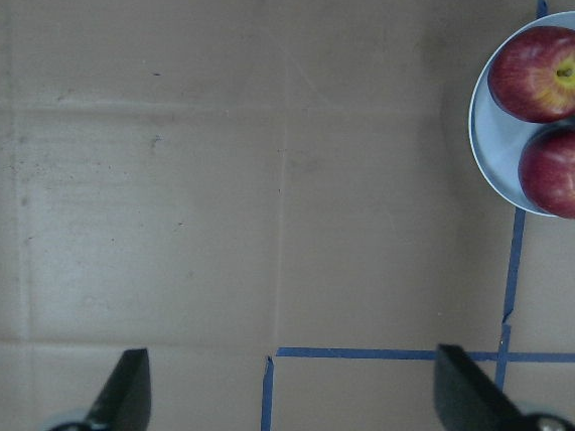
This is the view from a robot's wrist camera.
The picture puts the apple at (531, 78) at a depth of thirty-six centimetres.
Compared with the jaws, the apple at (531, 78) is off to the right.
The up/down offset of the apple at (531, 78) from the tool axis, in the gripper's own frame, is twelve centimetres up.
